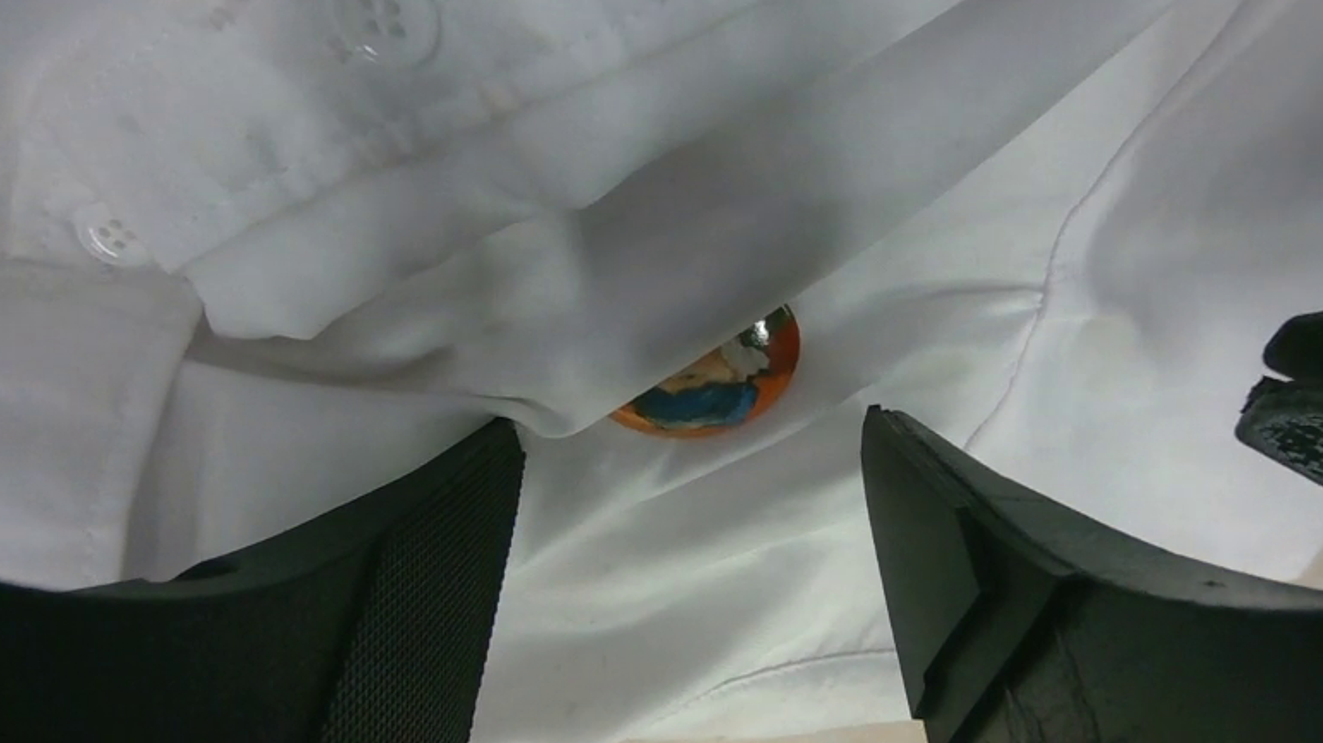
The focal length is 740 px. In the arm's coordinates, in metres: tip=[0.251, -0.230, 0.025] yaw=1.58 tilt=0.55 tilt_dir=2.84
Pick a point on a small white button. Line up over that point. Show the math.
Small white button: pixel (114, 246)
Going straight down, the gripper lands at: (700, 429)
Gap right in the image ~ -0.090 m
Gap up in the image ~ 0.044 m
Image right, in the arm's axes = (cos(yaw), sin(yaw)) = (cos(1.58), sin(1.58)) = (-0.009, 1.000)
Image up, in the arm's axes = (-sin(yaw), cos(yaw)) = (-1.000, -0.009)
Move = gap right * image right + gap up * image up = -0.090 * (-0.009, 1.000) + 0.044 * (-1.000, -0.009) = (-0.043, -0.090) m
Goal = tip + move = (0.251, -0.230) + (-0.043, -0.090) = (0.208, -0.320) m
Length of the move = sqrt((-0.043)**2 + (-0.090)**2) = 0.100 m
Lined up before the move (within 0.02 m)? 0.100 >= 0.02, so no
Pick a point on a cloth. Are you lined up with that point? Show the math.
Cloth: pixel (519, 254)
Going straight down, the gripper lands at: (700, 429)
Gap right in the image ~ -0.032 m
Gap up in the image ~ 0.040 m
Image right, in the arm's axes = (cos(yaw), sin(yaw)) = (cos(1.58), sin(1.58)) = (-0.009, 1.000)
Image up, in the arm's axes = (-sin(yaw), cos(yaw)) = (-1.000, -0.009)
Move = gap right * image right + gap up * image up = -0.032 * (-0.009, 1.000) + 0.040 * (-1.000, -0.009) = (-0.040, -0.032) m
Goal = tip + move = (0.251, -0.230) + (-0.040, -0.032) = (0.211, -0.262) m
Length of the move = sqrt((-0.040)**2 + (-0.032)**2) = 0.051 m
Lined up (within 0.02 m)? 0.051 >= 0.02, so no
